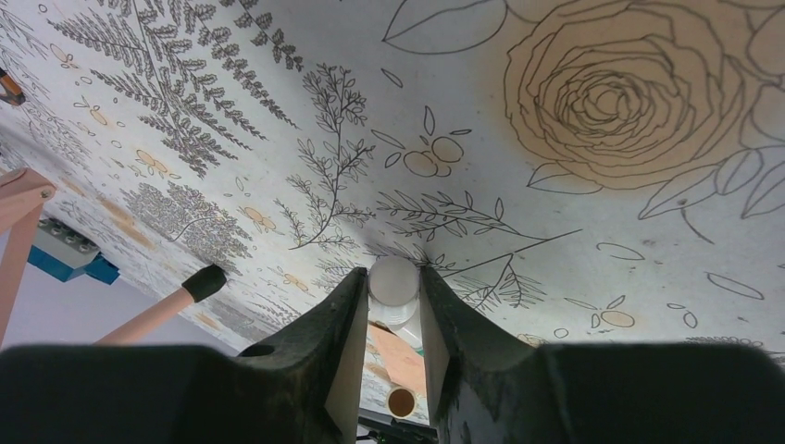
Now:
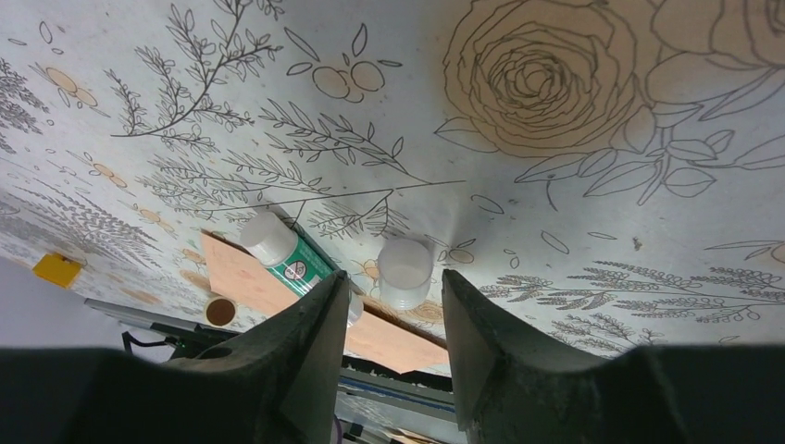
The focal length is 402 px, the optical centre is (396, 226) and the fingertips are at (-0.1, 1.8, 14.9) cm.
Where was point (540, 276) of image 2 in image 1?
[737, 335]
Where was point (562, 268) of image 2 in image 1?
[765, 321]
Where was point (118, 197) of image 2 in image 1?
[305, 300]
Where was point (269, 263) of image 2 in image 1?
[418, 345]
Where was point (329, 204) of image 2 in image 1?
[460, 280]
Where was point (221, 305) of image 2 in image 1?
[401, 395]
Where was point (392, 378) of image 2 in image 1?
out of view
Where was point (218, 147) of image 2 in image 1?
[357, 243]
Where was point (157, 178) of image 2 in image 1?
[325, 278]
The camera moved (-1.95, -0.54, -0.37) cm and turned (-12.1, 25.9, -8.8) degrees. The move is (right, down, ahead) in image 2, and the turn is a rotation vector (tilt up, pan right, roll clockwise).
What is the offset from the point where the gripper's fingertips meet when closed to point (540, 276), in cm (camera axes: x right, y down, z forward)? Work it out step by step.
In image 1: (737, 335)
Lens distortion: small
Corrected for the turn = (737, 335) rotated by (12.1, -25.9, 8.8) degrees = (484, 260)
Parallax in x = 484 − 540 = -56 px
Pixels from centre = 484 − 396 = 88 px
Depth = (focal length × move right − pixels from centre × move ahead) ÷ parallax = (402 × (-1.95) − 88 × (-0.37)) ÷ (-56) = (-783.9 − (-32.56)) ÷ (-56) = -751.34 ÷ (-56) = 13.4 cm
Right of the camera = (x − centre x) × depth ÷ focal length = (540 − 396) × 13.4 ÷ 402 = 4.8 cm
Down from the camera = (y − centre y) × depth ÷ focal length = (276 − 226) × 13.4 ÷ 402 = 1.7 cm
Offset = (right, down, depth) − fingertips = (4.8, 1.7, 13.4) − (-0.1, 1.8, 14.9) = (4.9, -0.1, -1.5) cm
Between the fingers? maybe
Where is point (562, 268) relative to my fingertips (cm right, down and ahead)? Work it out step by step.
In image 1: (765, 321)
Lens distortion: small
Corrected for the turn = (765, 321) rotated by (12.1, -25.9, 8.8) degrees = (503, 252)
Parallax in x = 503 − 562 = -59 px
Pixels from centre = 503 − 396 = 107 px
Depth = (focal length × move right − pixels from centre × move ahead) ÷ parallax = (402 × (-1.95) − 107 × (-0.37)) ÷ (-59) = (-783.9 − (-39.59)) ÷ (-59) = -744.31 ÷ (-59) = 12.6 cm
Right of the camera = (x − centre x) × depth ÷ focal length = (562 − 396) × 12.6 ÷ 402 = 5.2 cm
Down from the camera = (y − centre y) × depth ÷ focal length = (268 − 226) × 12.6 ÷ 402 = 1.3 cm
Offset = (right, down, depth) − fingertips = (5.2, 1.3, 12.6) − (-0.1, 1.8, 14.9) = (5.3, -0.5, -2.3) cm
Between the fingers? no
